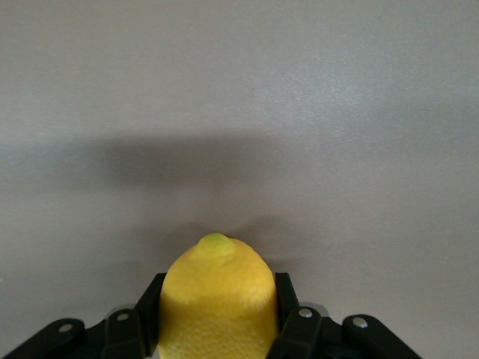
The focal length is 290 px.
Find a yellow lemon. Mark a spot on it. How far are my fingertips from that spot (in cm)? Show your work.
Where the fingertips would meet: at (222, 286), depth ≈ 16.4 cm
Yellow lemon: at (218, 314), depth ≈ 11.7 cm
Ahead = object depth − fingertip depth = 11.7 − 16.4 = -4.7 cm
Right of the fingertips ≈ 0.2 cm
Down from the fingertips ≈ -0.5 cm
Total distance = √(ahead² + right² + down²) = √((-4.7)² + 0.2² + (-0.5)²) = 4.7 cm
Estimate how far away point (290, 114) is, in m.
0.153
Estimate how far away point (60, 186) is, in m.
0.159
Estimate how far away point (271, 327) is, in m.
0.123
